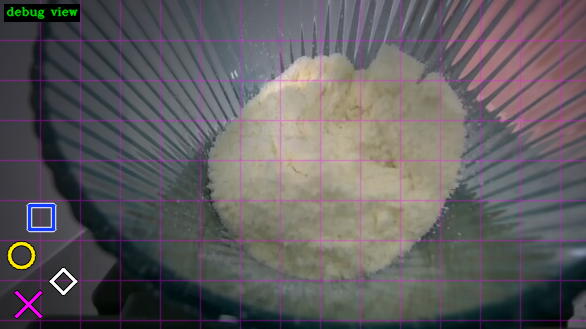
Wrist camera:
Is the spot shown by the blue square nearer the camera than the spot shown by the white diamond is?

yes

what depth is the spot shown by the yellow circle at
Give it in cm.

The spot shown by the yellow circle sits about 50.6 cm away.

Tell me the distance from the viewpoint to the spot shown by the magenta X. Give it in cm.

Around 55.5 cm.

